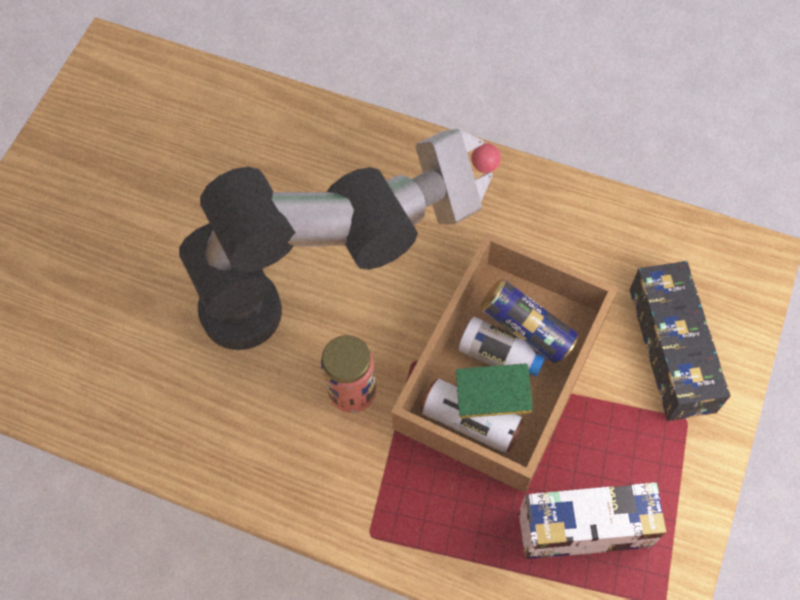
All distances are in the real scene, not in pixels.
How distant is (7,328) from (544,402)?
785 mm

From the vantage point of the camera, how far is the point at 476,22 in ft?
8.508

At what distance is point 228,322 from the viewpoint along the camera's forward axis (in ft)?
4.665

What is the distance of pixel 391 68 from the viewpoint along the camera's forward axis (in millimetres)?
2538

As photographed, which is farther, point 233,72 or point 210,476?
point 233,72

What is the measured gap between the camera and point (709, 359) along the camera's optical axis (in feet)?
4.430

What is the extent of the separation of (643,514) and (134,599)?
117.2 centimetres

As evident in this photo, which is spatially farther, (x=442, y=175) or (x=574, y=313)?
(x=574, y=313)

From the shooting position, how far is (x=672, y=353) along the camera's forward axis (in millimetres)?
1355

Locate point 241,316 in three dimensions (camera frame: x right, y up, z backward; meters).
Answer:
(-0.221, -0.023, -1.404)

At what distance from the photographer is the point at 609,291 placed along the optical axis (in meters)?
1.393

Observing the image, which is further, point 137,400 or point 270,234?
point 137,400

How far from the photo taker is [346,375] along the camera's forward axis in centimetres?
129.2

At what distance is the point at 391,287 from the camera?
1.487 meters

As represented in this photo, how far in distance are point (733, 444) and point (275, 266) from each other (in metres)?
0.700

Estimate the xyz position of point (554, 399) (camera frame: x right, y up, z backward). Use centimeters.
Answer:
(21.5, -13.9, -140.4)

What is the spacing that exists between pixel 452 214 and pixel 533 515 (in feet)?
1.372
